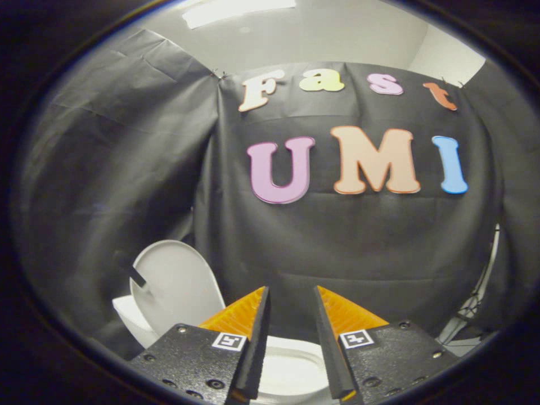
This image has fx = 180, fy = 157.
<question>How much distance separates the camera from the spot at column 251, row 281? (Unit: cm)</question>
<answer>65.5 cm</answer>
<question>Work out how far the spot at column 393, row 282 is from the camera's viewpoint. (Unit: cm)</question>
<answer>47.0 cm</answer>
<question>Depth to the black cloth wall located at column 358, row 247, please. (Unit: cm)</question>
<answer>54.3 cm</answer>
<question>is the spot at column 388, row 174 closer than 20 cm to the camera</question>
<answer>no</answer>
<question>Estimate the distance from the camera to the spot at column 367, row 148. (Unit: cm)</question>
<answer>57.9 cm</answer>
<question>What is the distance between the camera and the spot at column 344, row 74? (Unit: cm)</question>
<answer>66.1 cm</answer>
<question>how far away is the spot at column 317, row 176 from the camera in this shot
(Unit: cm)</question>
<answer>63.3 cm</answer>
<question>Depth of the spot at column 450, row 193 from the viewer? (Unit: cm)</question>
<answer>43.3 cm</answer>
